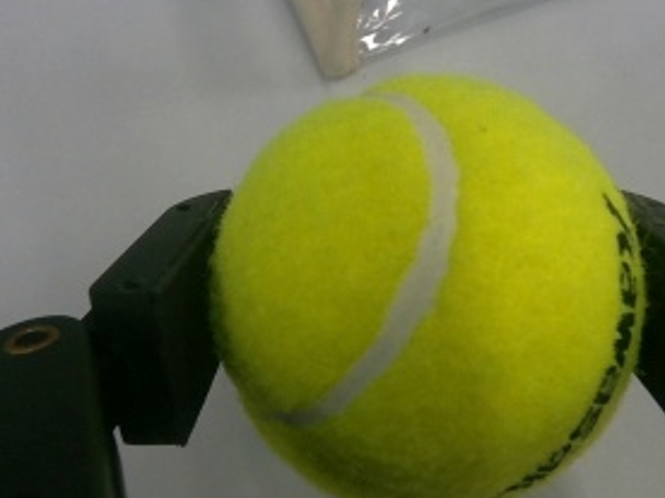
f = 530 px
what's the real distance pixel 210,63 to the tennis ball at pixel 432,297
(in m)
Answer:
Approximately 0.13 m.
what's the real distance pixel 418,44 to pixel 61,32
(in m)
Answer:
Approximately 0.12 m.
what's the real distance pixel 299,212 to pixel 492,6
(in m)
Answer:
Approximately 0.13 m.
what's the real distance pixel 275,198 to pixel 475,241
(in m)
Answer:
Approximately 0.03 m.
please estimate depth for the tennis ball at pixel 432,297
(in m)
Answer:
Approximately 0.06 m.
